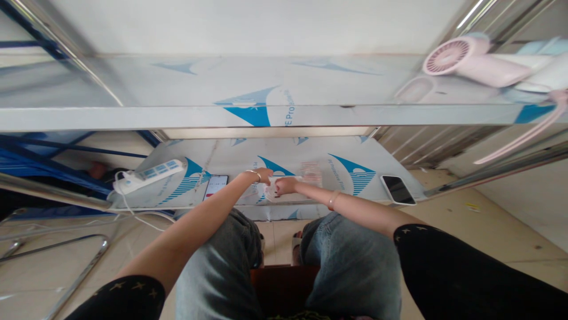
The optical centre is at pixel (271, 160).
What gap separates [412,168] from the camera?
1.299 meters

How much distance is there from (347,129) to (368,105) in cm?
75.3

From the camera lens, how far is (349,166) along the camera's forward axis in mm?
635

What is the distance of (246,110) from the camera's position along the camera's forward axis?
0.155m

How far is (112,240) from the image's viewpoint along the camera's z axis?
855mm

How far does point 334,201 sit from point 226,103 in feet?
1.024

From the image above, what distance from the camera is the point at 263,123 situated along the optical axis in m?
0.174

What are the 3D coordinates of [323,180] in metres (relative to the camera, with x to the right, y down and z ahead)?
(0.211, 0.108, 0.576)

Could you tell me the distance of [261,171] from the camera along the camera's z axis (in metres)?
0.431

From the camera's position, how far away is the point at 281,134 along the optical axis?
78.0cm

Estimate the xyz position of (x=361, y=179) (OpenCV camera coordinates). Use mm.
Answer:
(372, 103, 585)

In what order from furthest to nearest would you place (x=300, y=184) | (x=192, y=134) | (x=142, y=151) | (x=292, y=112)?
(x=142, y=151)
(x=192, y=134)
(x=300, y=184)
(x=292, y=112)

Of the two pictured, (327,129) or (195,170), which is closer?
(195,170)

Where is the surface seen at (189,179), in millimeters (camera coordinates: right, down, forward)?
(-341, 102, 594)

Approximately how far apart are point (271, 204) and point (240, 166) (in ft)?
0.866

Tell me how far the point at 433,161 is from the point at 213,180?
71.31 inches

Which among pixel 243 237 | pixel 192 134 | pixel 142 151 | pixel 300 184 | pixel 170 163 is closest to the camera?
pixel 243 237

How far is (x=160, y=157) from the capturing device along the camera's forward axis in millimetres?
703

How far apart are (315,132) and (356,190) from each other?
0.451 m

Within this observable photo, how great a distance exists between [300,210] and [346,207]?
27.25 inches

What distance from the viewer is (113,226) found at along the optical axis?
837 mm

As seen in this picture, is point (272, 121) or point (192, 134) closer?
point (272, 121)

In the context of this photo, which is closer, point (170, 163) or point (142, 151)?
point (170, 163)
